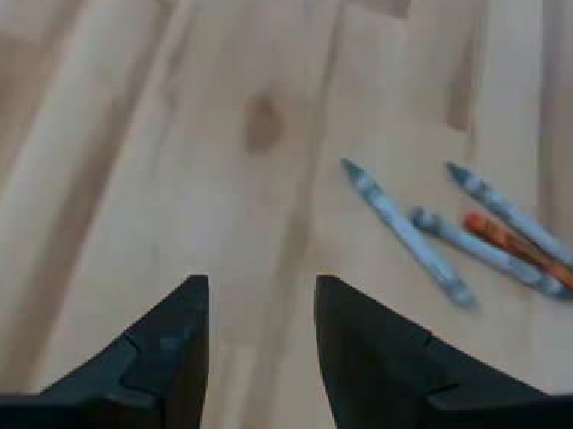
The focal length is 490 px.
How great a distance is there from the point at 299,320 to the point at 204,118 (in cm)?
11.1

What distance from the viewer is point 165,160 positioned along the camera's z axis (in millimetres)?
233

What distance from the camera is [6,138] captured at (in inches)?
8.43

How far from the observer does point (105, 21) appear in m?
0.25

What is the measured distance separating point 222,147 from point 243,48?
0.06 metres

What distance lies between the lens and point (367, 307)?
0.09 m

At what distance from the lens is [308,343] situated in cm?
22.4

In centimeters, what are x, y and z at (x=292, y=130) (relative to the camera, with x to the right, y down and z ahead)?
(0.2, -4.4, 25.8)

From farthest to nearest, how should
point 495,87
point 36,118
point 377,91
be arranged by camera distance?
point 495,87, point 377,91, point 36,118

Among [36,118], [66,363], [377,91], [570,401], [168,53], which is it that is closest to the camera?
[570,401]

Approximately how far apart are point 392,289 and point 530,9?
0.22 metres

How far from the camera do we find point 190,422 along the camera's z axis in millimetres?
75

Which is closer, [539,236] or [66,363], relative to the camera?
[66,363]

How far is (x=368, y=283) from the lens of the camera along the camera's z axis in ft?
0.80

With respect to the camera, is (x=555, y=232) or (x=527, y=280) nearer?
(x=527, y=280)

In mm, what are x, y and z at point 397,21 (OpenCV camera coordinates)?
(65, -116, 302)

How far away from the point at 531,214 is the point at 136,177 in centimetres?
21.2

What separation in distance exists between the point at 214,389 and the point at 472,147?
7.57 inches

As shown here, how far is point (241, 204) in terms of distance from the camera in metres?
0.24

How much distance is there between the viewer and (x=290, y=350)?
0.725ft

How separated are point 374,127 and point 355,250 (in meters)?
0.07

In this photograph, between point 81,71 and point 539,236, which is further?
point 539,236

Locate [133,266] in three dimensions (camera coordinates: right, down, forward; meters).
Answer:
(-0.069, 0.024, 0.212)
